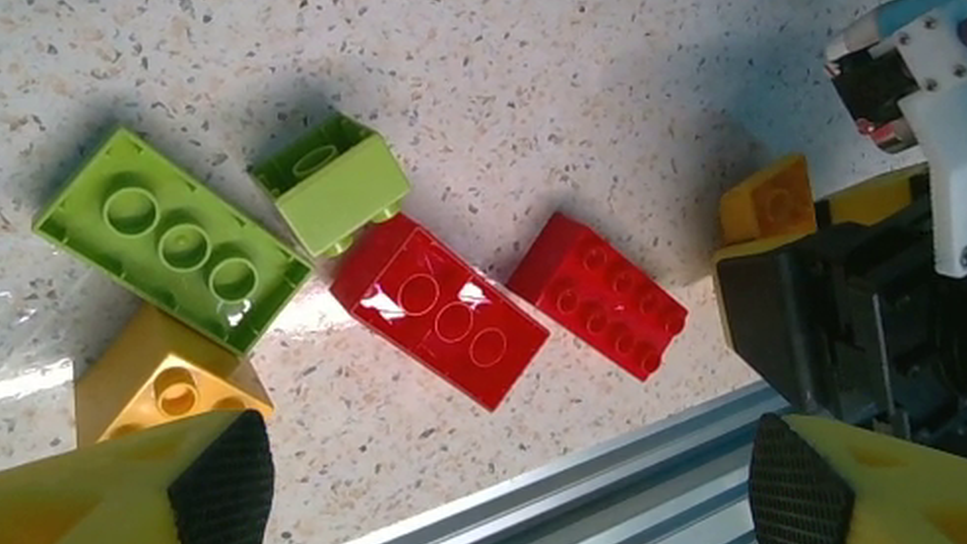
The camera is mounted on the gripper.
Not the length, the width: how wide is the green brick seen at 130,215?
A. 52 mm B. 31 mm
B
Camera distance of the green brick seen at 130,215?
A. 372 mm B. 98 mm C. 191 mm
C
